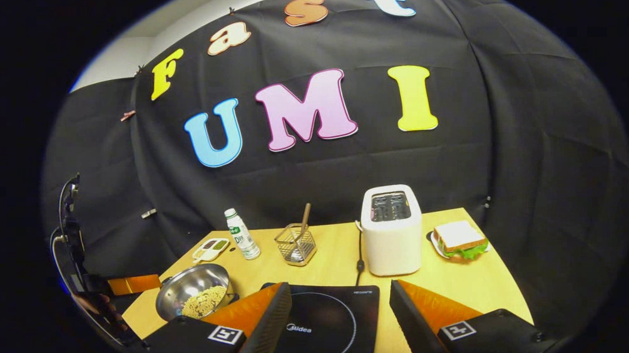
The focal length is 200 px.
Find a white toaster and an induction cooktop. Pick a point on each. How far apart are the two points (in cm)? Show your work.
White toaster: at (392, 229), depth ≈ 39.2 cm
Induction cooktop: at (324, 335), depth ≈ 25.8 cm
Gap across the image ≈ 22.9 cm
Depth gap = 39.2 - 25.8 = 13.4 cm
Straight-line distance = √(gap across the image² + depth gap²) = √(22.9² + 13.4²) = 26.5 cm
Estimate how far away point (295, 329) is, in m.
0.279
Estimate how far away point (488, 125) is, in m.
0.715
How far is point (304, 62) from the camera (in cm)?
65.9
